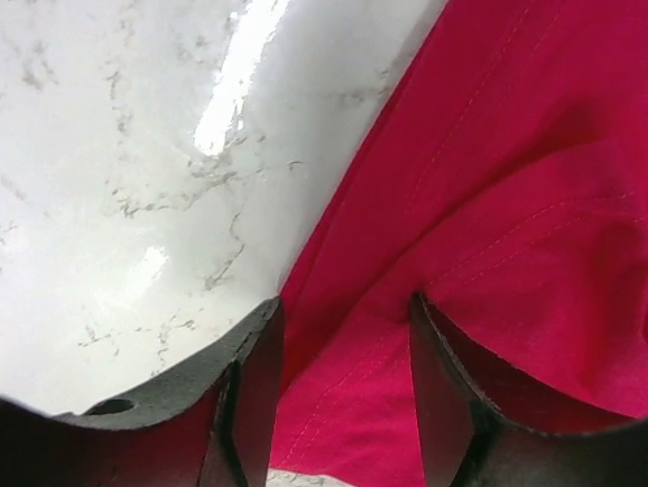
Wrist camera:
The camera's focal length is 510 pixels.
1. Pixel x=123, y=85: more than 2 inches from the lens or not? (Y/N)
Y
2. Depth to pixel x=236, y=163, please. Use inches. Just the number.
5.3
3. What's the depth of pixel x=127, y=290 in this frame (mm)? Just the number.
162
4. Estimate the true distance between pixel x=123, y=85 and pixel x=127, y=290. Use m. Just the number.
0.064
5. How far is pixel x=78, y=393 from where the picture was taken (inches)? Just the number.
7.5
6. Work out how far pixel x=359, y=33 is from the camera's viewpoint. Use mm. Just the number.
115
